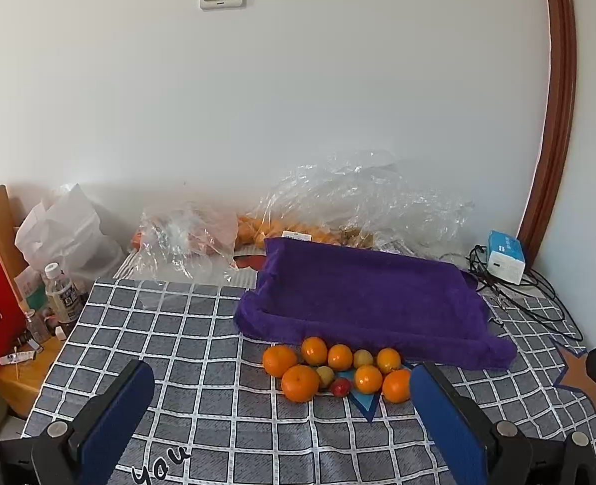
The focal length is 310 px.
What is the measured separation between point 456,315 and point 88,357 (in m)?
0.55

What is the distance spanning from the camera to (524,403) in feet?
0.95

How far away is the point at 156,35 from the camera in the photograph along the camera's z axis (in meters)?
0.48

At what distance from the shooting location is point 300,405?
11.81 inches

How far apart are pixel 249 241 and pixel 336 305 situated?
0.24m

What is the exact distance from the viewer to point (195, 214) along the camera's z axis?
53.4 centimetres

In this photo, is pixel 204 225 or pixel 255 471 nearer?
pixel 255 471

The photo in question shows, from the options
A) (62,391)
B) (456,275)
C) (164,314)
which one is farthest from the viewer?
(456,275)

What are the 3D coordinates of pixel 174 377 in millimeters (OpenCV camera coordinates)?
(-145, 156, 314)

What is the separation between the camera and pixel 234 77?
0.54 m

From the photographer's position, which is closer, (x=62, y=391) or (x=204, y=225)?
(x=62, y=391)

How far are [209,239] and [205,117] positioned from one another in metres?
0.27

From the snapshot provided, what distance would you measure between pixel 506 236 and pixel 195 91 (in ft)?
2.58

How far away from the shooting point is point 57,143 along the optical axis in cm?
56.0

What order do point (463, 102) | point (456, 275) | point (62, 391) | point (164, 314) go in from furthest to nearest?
1. point (463, 102)
2. point (456, 275)
3. point (164, 314)
4. point (62, 391)

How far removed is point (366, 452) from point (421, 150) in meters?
0.58

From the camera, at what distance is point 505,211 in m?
0.67

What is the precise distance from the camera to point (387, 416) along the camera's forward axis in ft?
0.95

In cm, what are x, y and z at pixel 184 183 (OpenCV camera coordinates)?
(-24.5, -13.3, 63.1)

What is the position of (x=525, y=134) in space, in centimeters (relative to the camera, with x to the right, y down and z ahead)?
(57.3, -28.8, 58.3)

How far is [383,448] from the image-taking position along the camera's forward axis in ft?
0.84

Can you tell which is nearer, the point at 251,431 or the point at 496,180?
the point at 251,431

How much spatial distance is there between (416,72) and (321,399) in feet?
2.03
